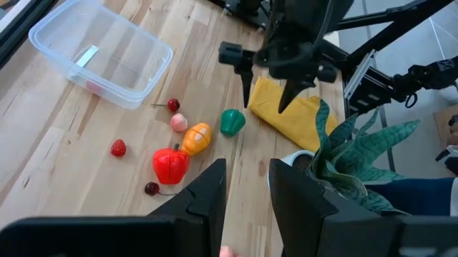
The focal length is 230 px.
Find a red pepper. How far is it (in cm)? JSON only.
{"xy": [170, 159], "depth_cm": 36.0}
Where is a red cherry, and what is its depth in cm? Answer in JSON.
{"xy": [172, 103], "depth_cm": 43.2}
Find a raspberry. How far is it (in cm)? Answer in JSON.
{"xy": [118, 147], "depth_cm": 36.3}
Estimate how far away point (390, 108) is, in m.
2.55
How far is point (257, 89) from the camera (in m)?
0.54
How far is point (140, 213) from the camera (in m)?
0.35
